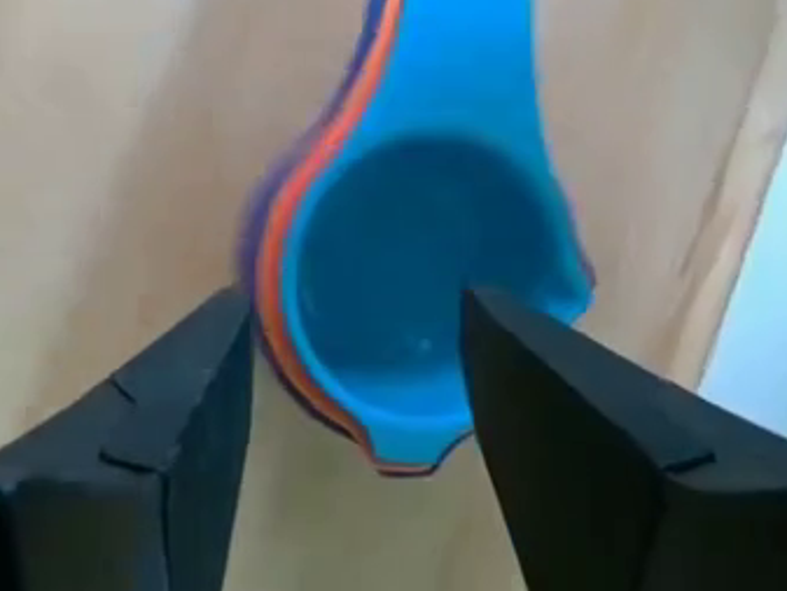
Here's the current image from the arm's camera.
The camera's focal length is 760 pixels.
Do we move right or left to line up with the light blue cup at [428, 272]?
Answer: right
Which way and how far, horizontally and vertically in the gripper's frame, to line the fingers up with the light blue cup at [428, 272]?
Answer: right: 2.4 centimeters, down: 2.7 centimeters
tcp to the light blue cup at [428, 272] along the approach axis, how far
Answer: approx. 7.7 centimeters
